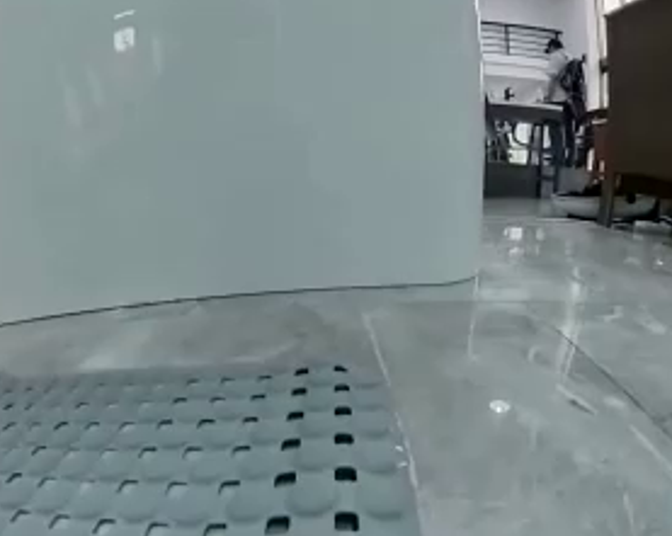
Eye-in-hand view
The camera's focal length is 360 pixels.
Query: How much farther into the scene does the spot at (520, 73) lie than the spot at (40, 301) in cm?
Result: 649
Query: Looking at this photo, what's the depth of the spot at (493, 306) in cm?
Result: 37
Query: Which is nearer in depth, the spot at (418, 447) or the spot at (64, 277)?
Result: spot at (418, 447)
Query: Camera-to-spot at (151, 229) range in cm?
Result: 43
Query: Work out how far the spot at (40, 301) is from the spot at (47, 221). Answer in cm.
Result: 12
